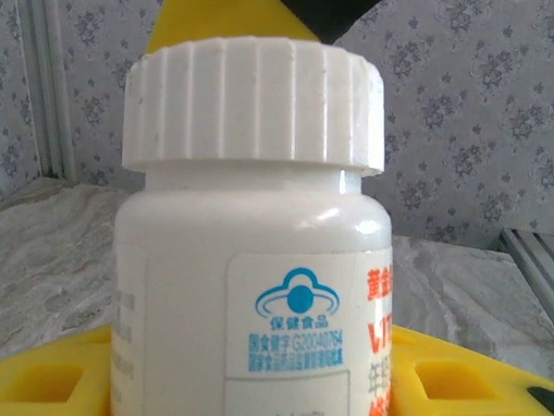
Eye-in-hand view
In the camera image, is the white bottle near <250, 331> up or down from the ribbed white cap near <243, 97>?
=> Down
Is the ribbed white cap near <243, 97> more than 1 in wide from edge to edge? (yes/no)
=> No
